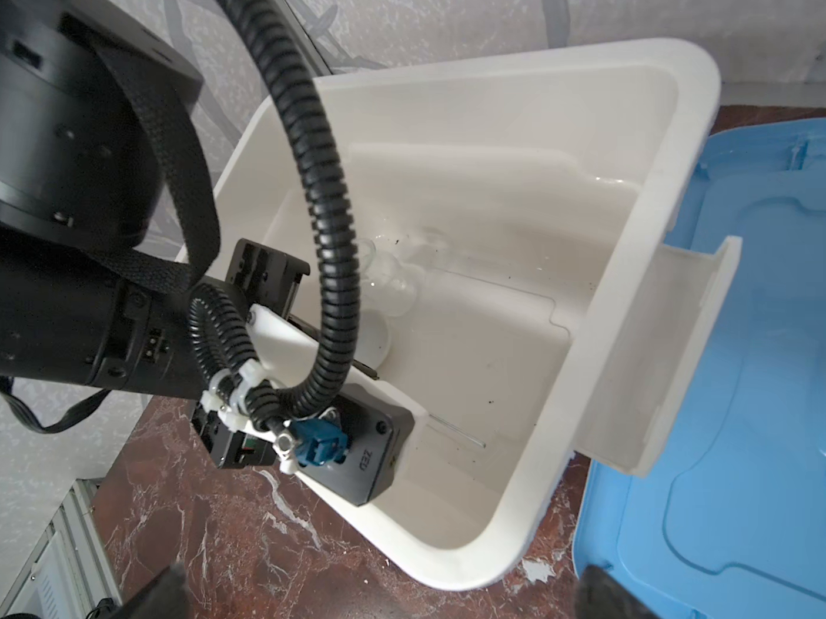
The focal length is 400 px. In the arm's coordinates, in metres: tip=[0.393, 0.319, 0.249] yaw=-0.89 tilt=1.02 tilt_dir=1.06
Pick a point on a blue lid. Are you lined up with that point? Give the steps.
Blue lid: pixel (816, 424)
Going straight down, the gripper lands at: (463, 572)
Offset right in the image ≈ 0.161 m
Offset up in the image ≈ 0.067 m
Image right, in the arm's axes = (cos(yaw), sin(yaw)) = (cos(-0.89), sin(-0.89)) = (0.629, -0.777)
Image up, in the arm's axes = (-sin(yaw), cos(yaw)) = (0.777, 0.629)
Move = offset right · image right + offset up · image up = 0.161 · (0.629, -0.777) + 0.067 · (0.777, 0.629) = (0.153, -0.083) m
Goal = tip + move = (0.393, 0.319) + (0.153, -0.083) = (0.546, 0.236) m
Length of the move = √(0.153² + (-0.083)²) = 0.174 m
Lined up (within 0.02 m)? 0.174 ≥ 0.02, so no
